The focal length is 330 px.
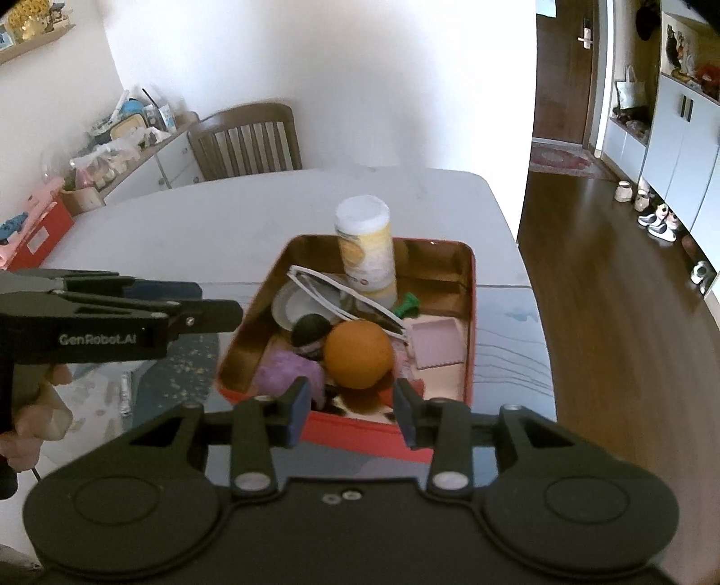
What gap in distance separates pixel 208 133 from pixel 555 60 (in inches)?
101.21

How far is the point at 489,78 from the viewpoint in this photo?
870mm

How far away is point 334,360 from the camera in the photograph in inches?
9.85

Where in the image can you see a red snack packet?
[416,387]

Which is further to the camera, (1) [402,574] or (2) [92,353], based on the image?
(2) [92,353]

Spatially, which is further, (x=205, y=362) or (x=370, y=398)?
(x=205, y=362)

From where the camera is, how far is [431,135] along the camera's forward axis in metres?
1.079

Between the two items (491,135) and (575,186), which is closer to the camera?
(491,135)

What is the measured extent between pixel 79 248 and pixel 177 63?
88.0 centimetres

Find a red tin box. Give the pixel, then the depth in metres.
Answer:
[471,287], 0.268 metres

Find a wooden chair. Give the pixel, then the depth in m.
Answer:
[246,139], 1.133 m

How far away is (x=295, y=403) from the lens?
10.5 centimetres

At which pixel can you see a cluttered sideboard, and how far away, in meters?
[130,149], 0.844 meters

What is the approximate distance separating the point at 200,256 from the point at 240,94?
0.953 metres

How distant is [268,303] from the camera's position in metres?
0.309

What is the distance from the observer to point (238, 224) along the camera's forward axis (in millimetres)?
494

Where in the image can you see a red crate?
(37, 234)

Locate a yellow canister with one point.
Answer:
[366, 245]

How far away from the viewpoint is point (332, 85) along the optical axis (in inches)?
38.76

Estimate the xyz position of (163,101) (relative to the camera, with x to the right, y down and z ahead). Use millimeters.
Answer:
(-791, -863, 1044)

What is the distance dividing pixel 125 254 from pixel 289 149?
77.5 cm

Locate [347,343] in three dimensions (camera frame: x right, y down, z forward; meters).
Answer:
(-0.004, 0.026, 0.249)

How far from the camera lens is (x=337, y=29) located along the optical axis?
81.9 cm
